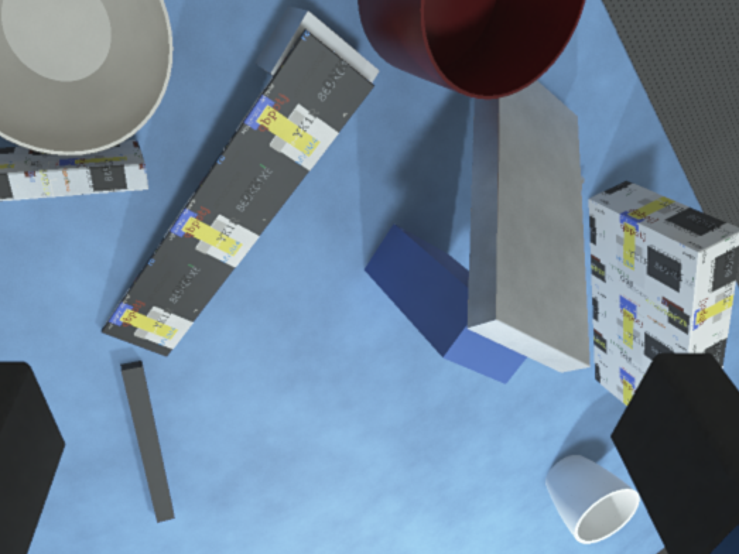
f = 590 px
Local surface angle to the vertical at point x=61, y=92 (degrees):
33°
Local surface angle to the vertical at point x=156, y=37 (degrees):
22°
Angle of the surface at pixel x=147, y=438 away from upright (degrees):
90°
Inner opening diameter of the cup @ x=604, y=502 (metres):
0.072 m
